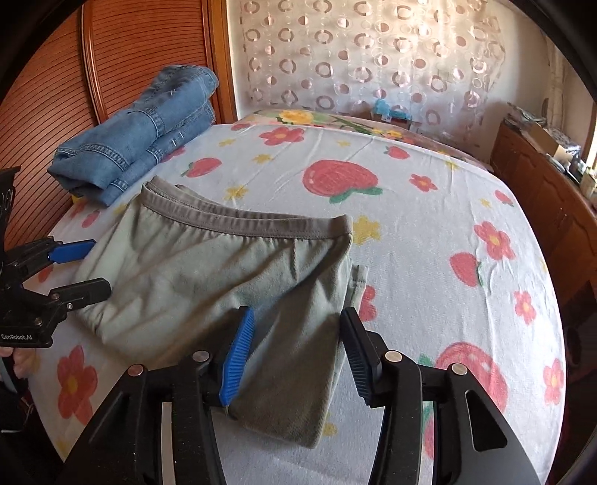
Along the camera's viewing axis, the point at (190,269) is 5.6 inches out.
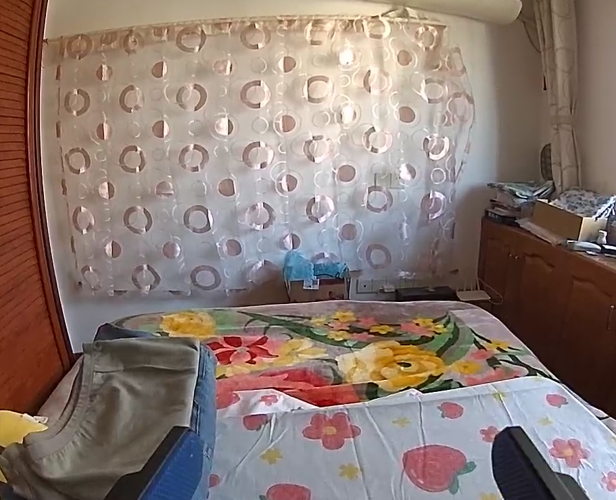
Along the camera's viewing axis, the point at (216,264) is 82.0 inches out.
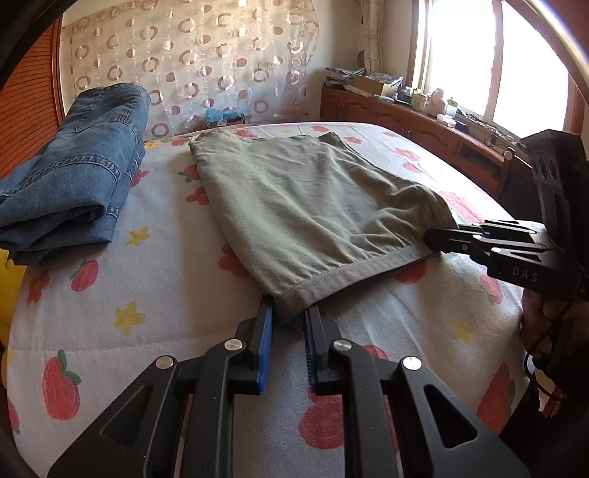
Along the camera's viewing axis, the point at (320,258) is 5.3 inches out.
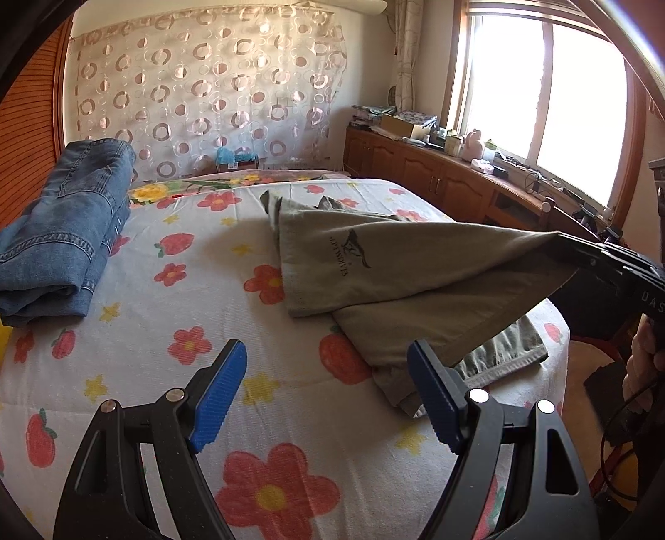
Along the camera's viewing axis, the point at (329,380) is 6.3 inches out.
